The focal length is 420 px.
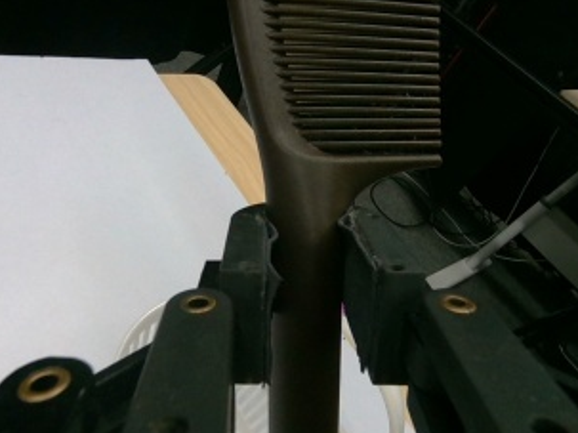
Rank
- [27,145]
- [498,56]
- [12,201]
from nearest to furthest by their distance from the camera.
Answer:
[12,201]
[27,145]
[498,56]

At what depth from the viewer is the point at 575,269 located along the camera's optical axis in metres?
1.321

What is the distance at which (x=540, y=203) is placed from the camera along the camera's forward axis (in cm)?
132.0

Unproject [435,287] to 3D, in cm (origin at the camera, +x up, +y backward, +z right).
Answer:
(-23.7, -141.4, 49.0)

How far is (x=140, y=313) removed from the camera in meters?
0.288

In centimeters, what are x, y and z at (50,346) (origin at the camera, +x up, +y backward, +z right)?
(-8.0, -24.9, -14.8)

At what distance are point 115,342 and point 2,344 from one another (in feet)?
0.210

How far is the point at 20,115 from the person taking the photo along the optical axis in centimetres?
36.0

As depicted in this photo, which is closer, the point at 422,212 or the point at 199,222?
the point at 199,222

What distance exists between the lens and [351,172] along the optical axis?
0.081 meters

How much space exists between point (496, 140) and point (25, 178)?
53.32 inches

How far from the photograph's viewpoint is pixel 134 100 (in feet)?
1.449

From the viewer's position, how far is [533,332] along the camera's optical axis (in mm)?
953

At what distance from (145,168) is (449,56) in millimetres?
1445

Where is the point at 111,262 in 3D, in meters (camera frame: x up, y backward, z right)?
(-0.034, -0.305, -0.133)

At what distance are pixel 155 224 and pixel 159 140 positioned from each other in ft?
0.366

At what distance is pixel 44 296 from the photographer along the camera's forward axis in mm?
268

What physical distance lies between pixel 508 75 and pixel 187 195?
0.773 metres

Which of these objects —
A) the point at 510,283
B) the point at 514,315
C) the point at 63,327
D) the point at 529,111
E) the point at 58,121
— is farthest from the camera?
the point at 510,283

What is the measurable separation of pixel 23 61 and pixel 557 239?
4.824 feet

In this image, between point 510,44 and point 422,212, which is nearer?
point 510,44

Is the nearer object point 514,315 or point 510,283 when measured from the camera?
point 514,315

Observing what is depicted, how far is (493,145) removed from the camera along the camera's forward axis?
1.355 m
